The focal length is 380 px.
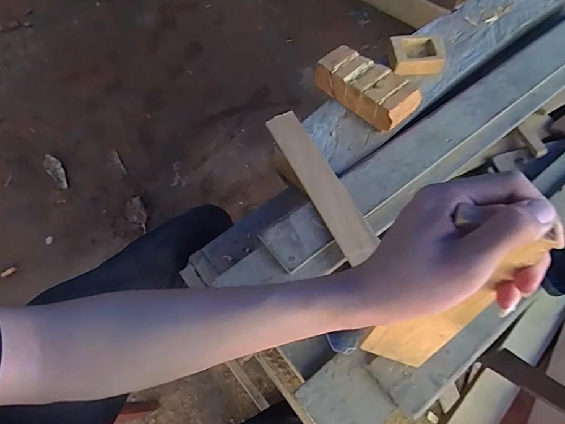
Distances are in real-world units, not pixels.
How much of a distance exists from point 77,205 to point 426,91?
1.164 m

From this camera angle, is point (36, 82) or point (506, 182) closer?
point (506, 182)

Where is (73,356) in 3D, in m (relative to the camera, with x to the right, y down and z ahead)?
(-0.160, 0.110, 0.285)

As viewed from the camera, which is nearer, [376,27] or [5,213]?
[5,213]

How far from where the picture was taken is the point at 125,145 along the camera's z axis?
4.565 feet

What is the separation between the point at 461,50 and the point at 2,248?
4.507 feet

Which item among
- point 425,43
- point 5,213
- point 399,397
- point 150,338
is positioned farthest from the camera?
point 5,213

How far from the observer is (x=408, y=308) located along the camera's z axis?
0.813 feet

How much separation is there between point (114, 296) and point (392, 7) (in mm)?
1817

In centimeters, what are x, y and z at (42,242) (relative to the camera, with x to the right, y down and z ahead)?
(-78.6, 9.9, 121.6)

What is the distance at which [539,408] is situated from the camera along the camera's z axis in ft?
1.349

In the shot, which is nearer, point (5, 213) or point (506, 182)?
point (506, 182)

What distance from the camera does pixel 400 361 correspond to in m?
0.415

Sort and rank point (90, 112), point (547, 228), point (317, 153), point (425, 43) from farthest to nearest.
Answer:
point (90, 112) → point (425, 43) → point (317, 153) → point (547, 228)

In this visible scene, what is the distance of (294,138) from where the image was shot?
22.63 inches

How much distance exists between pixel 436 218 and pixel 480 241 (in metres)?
0.028

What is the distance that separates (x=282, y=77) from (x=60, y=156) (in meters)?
0.927

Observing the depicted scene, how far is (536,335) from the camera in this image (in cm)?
45.4

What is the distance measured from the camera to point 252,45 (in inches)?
66.24

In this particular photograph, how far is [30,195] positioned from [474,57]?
136.9cm

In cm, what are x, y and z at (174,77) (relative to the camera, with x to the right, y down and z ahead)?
(-44.6, -55.2, 154.8)

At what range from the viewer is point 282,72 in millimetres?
1654

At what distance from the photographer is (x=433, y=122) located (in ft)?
1.903
